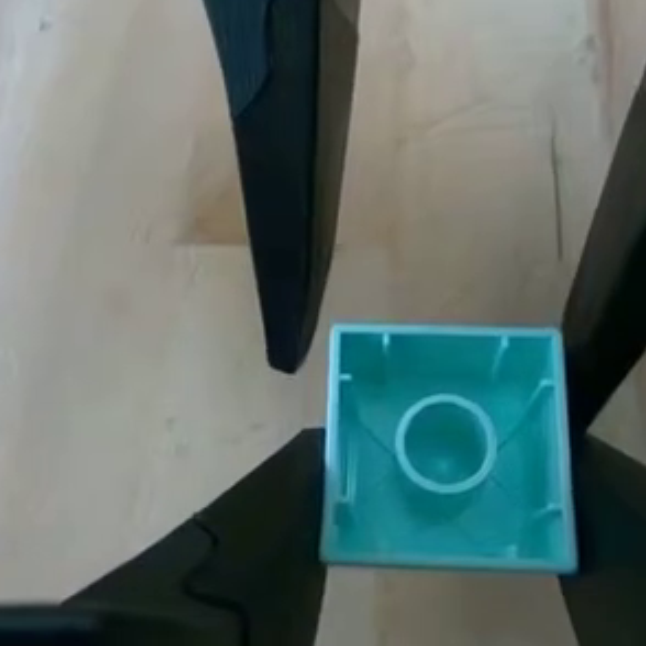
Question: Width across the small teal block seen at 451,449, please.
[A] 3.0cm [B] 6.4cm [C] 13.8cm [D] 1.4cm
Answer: [A]

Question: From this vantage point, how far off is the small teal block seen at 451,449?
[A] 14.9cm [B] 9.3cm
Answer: [B]

